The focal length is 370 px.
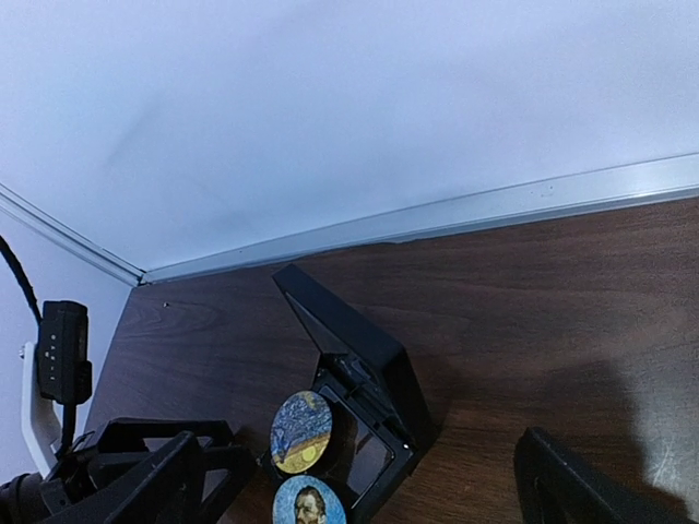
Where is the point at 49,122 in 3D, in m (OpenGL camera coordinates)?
(-0.280, 0.126, -0.243)

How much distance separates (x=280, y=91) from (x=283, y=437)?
7.09 inches

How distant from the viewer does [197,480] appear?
0.087 metres

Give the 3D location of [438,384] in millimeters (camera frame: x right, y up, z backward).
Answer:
(37, -55, -154)

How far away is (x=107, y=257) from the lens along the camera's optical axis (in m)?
0.548

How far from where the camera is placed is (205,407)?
25.3cm

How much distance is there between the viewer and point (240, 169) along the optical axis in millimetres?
251

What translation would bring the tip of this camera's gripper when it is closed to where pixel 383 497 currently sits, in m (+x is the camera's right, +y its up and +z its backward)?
(0.011, -0.046, -0.042)

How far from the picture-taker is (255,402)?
0.222 metres

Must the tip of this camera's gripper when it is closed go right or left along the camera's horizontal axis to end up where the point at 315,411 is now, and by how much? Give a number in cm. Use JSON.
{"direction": "left", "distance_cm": 2.1}

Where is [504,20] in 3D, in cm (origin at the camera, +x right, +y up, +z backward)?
(5.8, 9.4, -11.6)

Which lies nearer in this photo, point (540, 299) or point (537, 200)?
point (540, 299)

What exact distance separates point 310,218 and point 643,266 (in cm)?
23.0

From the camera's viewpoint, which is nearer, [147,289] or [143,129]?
[143,129]

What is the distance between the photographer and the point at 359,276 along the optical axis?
0.218 m

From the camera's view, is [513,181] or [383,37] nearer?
[383,37]

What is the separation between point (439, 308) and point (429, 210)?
79 millimetres

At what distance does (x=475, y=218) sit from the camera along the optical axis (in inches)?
8.09

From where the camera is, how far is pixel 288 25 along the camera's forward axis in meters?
0.143

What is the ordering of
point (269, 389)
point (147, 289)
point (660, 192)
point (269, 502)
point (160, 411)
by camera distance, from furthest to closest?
point (147, 289) → point (160, 411) → point (269, 389) → point (269, 502) → point (660, 192)

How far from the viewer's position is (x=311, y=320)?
13.1 centimetres

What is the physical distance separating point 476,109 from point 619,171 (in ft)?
0.276

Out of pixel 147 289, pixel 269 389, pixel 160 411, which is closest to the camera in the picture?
pixel 269 389

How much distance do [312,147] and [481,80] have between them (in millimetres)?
108

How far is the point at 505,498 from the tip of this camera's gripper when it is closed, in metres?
0.067

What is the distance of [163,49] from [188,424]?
0.724 ft

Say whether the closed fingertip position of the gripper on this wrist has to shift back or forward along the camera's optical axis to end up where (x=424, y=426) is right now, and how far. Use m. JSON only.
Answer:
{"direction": "forward", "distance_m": 0.036}
